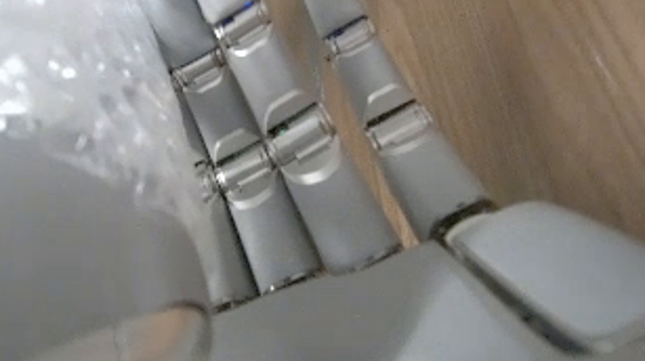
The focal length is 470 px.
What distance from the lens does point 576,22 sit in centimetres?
18.7

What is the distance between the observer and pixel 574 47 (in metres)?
0.186

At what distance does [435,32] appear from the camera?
0.259 m

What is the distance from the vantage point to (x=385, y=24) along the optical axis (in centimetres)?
30.4

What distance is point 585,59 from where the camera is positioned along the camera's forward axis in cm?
18.3

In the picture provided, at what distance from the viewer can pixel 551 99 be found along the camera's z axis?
19.3 centimetres

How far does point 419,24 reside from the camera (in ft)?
0.893

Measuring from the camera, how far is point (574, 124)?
7.23 inches

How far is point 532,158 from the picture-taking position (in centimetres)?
19.8
